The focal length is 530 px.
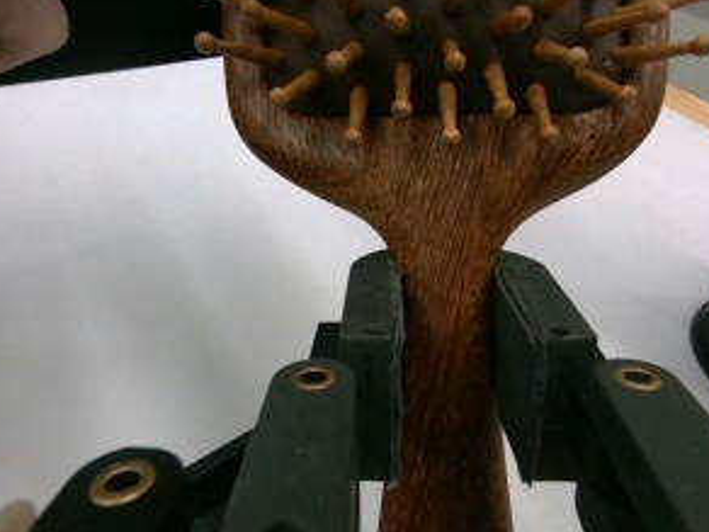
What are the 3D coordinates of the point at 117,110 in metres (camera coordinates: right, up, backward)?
(-0.158, 0.104, -0.366)

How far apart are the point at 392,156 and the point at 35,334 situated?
0.203 m

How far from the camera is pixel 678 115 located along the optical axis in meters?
0.401

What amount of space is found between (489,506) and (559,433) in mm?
22

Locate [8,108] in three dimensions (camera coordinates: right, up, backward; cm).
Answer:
(-22.5, 10.3, -36.1)

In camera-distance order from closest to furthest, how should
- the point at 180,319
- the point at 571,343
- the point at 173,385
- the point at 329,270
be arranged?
the point at 571,343 < the point at 173,385 < the point at 180,319 < the point at 329,270

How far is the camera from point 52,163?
12.52 inches

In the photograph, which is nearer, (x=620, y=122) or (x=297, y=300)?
(x=620, y=122)

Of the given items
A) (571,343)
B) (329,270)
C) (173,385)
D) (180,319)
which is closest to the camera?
(571,343)

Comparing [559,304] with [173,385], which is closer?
[559,304]

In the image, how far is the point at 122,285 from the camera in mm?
251

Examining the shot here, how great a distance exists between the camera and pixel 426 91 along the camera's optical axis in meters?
0.085

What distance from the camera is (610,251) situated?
0.915 feet

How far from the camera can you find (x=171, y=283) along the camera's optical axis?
252 millimetres

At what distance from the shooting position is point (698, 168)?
1.129 feet

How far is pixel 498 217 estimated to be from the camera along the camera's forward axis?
8.6 cm

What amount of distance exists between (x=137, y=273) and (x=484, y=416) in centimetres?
21.0

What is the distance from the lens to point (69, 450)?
19.3 centimetres

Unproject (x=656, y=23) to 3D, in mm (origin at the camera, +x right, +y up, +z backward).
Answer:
(47, 38, -78)

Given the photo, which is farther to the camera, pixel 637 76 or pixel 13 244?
pixel 13 244

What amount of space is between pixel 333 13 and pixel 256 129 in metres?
0.023

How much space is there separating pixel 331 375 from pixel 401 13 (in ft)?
0.183

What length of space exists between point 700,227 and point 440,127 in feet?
0.934
